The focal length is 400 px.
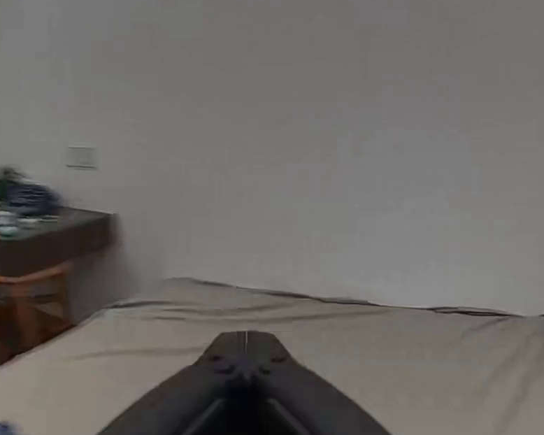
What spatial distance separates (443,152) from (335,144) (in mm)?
388

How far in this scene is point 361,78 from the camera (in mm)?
1327

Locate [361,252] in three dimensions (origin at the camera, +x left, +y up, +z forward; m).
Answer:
(-0.327, -0.133, 1.433)

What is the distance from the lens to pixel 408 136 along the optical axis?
1320 mm

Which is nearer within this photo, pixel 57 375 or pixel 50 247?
pixel 57 375

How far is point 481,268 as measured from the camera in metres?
1.324

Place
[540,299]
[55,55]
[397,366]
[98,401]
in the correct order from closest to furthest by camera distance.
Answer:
1. [98,401]
2. [397,366]
3. [540,299]
4. [55,55]

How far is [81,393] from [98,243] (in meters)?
0.870

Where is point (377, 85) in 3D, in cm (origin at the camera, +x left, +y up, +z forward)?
(-37.9, 45.6, 131.7)

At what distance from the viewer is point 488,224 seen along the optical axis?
129.4 cm

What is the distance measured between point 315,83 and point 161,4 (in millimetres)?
760

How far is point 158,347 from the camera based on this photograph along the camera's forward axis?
1.071 metres

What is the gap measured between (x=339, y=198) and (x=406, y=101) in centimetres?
42.1

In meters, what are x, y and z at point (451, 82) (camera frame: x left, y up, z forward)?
(-0.635, 0.455, 1.247)

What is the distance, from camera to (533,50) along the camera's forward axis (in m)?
1.142

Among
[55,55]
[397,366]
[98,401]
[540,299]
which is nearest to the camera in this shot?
[98,401]

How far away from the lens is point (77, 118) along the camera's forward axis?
1.670 m

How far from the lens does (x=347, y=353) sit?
110.0 cm

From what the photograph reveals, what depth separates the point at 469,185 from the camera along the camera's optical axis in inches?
50.79

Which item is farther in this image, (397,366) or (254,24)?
(254,24)

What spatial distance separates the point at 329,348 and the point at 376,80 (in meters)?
0.906

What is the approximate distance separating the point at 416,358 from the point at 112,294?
1367mm

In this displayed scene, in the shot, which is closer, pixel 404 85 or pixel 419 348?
pixel 419 348
